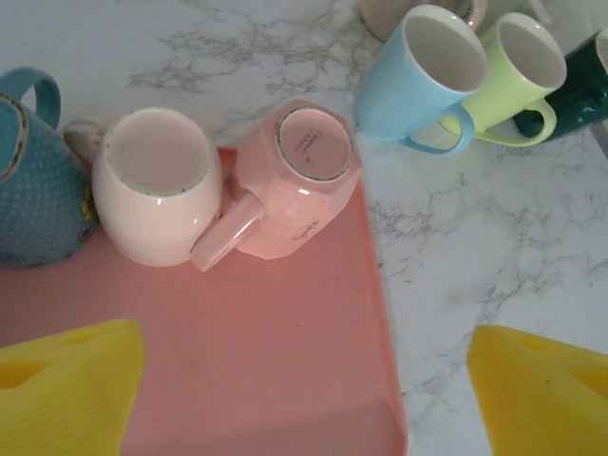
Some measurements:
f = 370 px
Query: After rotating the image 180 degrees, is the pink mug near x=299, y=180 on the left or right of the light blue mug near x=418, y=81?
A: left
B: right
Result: B
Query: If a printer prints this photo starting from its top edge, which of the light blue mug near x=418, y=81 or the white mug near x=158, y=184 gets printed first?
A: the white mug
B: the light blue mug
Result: B
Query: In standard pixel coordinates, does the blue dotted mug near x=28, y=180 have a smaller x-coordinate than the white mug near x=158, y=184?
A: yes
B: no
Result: A
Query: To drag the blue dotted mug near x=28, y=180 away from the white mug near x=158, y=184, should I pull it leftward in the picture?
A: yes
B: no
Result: A
